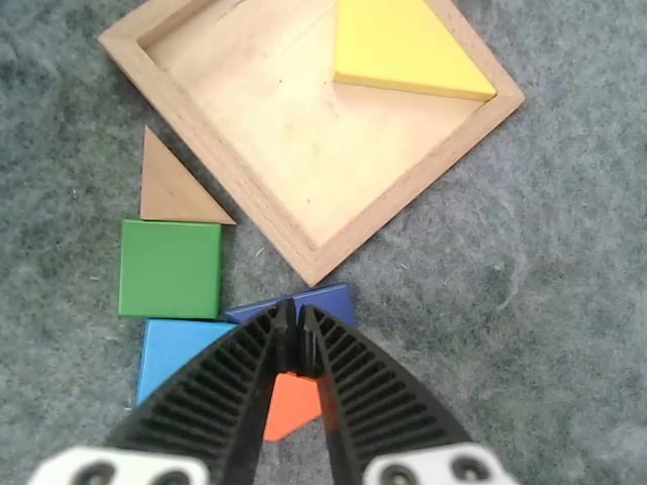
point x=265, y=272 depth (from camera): 19.2 centimeters
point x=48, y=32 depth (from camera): 18.9 centimeters
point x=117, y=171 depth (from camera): 18.6 centimeters
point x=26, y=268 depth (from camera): 17.8 centimeters
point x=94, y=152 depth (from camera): 18.5 centimeters
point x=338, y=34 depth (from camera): 19.4 centimeters
